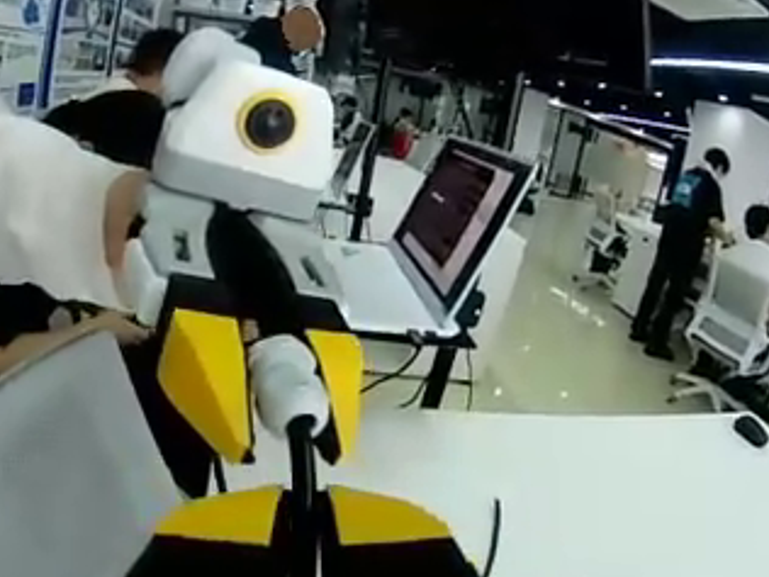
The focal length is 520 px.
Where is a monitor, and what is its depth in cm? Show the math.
Position in the image: (466, 203)
Opposite edges: (422, 281), (495, 149)
Apparent span = √((495 − 422)² + (281 − 149)²) = 151 px
Physical span ≈ 22.8 cm
Distance from the camera = focal length × physical span / apparent span = 520 × 22.8 / 151 = 78.5 cm
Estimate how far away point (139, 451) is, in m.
0.397
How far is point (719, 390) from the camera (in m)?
2.344
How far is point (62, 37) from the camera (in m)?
2.257
